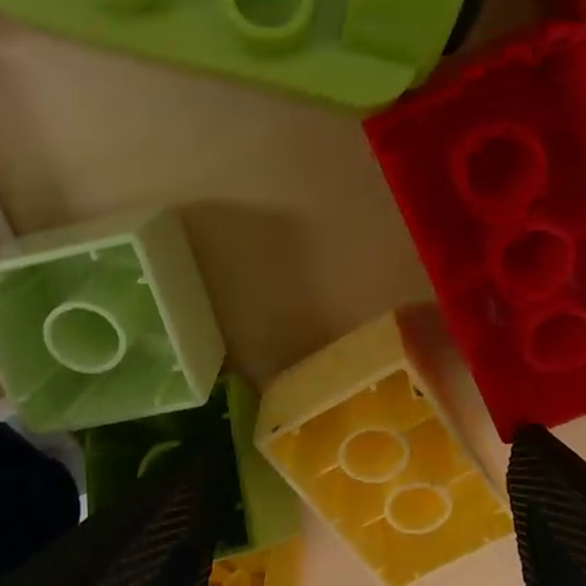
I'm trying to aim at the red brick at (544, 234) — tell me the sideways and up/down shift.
Roughly 2.9 centimetres right and 3.9 centimetres up.
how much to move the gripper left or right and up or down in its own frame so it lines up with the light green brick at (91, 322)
Go 5.1 centimetres left and 2.1 centimetres up.
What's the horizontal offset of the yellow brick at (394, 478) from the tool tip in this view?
That's 0.5 centimetres right.
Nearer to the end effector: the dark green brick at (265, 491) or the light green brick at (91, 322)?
The dark green brick is nearer.
